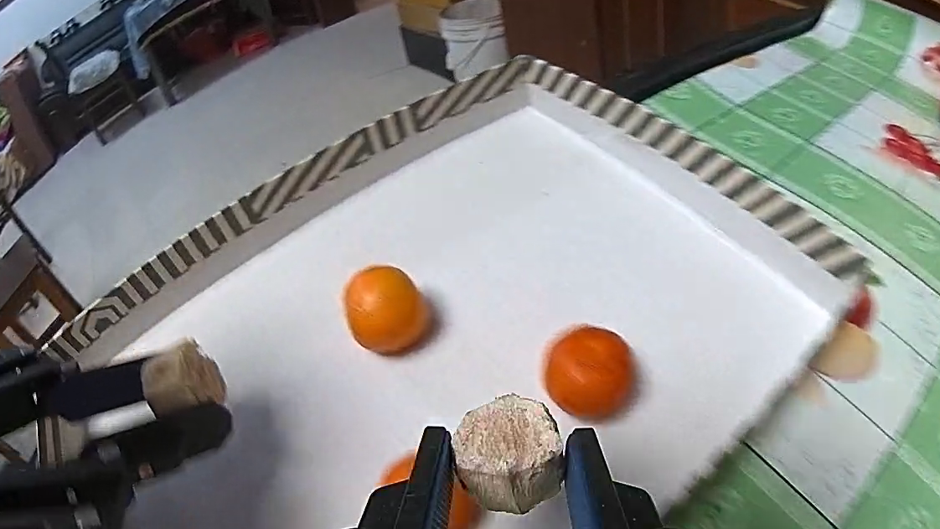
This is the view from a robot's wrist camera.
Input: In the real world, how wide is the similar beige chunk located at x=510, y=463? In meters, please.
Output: 0.025 m
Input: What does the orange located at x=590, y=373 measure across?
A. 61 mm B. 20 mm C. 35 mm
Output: C. 35 mm
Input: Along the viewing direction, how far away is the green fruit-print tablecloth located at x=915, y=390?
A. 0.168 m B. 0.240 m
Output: A. 0.168 m
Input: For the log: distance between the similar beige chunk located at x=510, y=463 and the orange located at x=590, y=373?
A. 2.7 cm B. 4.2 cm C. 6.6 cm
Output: C. 6.6 cm
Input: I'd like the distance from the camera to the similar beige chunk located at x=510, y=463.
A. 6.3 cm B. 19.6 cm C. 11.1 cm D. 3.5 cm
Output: C. 11.1 cm
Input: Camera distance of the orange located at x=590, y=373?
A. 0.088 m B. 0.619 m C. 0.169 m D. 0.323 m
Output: C. 0.169 m
